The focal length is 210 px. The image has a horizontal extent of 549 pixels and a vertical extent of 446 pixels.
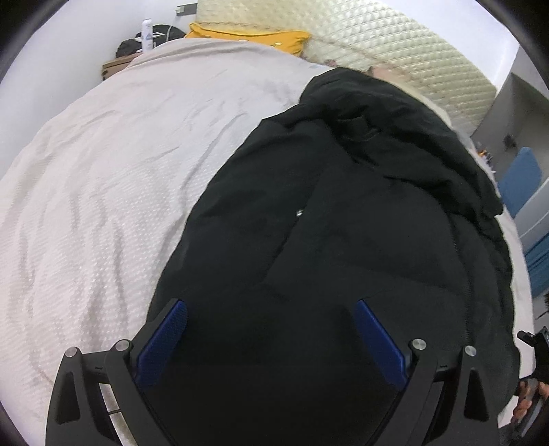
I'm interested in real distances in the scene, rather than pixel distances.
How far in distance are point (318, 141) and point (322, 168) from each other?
0.034m

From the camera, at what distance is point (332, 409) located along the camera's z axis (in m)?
0.090

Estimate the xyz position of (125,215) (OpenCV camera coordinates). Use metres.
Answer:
(-0.163, -0.026, 0.195)

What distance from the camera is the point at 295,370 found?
104 millimetres

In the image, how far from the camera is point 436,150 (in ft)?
0.582

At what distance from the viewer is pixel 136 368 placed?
2.20 inches

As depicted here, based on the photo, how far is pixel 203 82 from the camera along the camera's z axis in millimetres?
386

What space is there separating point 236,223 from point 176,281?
0.200 feet

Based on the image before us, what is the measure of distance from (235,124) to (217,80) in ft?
0.724

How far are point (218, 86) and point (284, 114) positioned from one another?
311 millimetres

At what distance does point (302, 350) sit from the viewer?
112mm

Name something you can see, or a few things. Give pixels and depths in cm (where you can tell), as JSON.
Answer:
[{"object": "quilted headboard", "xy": [395, 48]}, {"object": "bed", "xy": [86, 192]}, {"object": "black jacket", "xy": [343, 240], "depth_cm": 16.1}]

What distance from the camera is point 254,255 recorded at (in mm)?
144

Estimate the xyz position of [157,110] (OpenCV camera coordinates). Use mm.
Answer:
(-224, -253, 316)

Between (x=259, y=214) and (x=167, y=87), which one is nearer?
(x=259, y=214)

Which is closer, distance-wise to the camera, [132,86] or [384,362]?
[384,362]

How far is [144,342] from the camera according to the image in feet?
0.229
